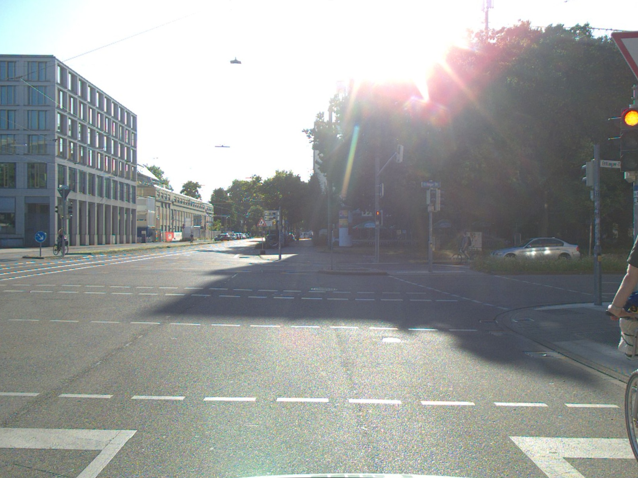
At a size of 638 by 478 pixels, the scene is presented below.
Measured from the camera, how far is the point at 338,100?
5104cm

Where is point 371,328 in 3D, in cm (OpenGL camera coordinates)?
(91, -149, -1122)

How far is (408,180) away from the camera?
146 feet

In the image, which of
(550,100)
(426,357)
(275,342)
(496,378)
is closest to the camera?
(496,378)

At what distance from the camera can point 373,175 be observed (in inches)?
1791

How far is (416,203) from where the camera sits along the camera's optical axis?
4474 cm

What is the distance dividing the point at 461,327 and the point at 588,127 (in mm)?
39066

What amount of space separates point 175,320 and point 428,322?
4702mm

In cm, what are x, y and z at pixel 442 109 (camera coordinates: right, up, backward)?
(825, 827, -4296)

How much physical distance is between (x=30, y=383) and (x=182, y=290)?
35.9ft

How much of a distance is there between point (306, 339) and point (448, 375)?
2.94m

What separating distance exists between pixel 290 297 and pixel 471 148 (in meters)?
28.0

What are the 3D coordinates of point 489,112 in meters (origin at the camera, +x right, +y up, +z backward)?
(11.09, 7.84, -41.59)

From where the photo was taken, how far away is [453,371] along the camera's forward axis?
7677 millimetres

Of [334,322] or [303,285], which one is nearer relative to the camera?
[334,322]

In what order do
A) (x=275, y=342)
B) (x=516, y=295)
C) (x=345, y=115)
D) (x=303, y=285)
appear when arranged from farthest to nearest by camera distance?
(x=345, y=115)
(x=303, y=285)
(x=516, y=295)
(x=275, y=342)

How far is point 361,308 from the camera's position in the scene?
1417 centimetres

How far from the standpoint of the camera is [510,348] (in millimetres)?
9488

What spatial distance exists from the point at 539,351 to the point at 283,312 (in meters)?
5.64

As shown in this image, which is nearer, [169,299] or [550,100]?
[169,299]

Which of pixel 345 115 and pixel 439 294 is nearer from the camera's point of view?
pixel 439 294

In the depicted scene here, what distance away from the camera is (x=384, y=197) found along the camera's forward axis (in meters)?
49.9

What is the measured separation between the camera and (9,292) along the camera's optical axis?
634 inches
